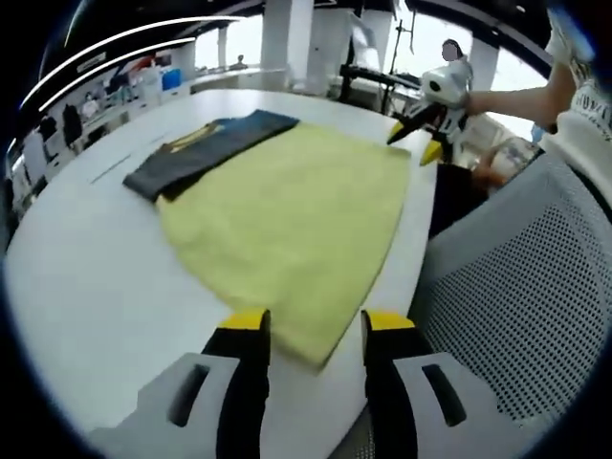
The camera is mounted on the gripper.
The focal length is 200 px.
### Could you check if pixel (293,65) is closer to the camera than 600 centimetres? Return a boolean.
true

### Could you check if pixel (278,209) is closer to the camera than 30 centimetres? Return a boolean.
true

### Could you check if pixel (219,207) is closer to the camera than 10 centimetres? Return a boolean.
false

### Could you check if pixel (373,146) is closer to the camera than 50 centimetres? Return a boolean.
true

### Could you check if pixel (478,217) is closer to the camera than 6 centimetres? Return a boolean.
false

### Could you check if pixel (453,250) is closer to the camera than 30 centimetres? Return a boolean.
true

